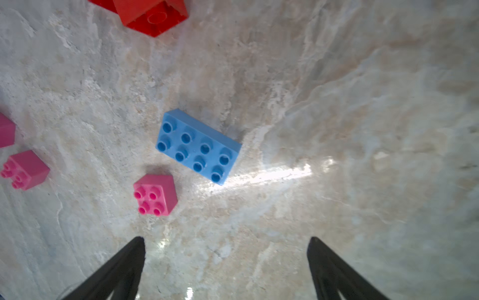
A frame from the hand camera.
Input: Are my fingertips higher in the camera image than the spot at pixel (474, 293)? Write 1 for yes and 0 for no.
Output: 1
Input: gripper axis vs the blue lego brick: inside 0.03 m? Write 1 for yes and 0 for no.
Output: 0
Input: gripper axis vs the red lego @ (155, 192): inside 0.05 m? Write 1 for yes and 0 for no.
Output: 0
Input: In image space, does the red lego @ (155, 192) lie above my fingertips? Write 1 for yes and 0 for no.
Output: 1
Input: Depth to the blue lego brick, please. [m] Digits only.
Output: 0.128
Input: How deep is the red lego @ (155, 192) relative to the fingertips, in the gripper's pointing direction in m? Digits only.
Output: 0.057
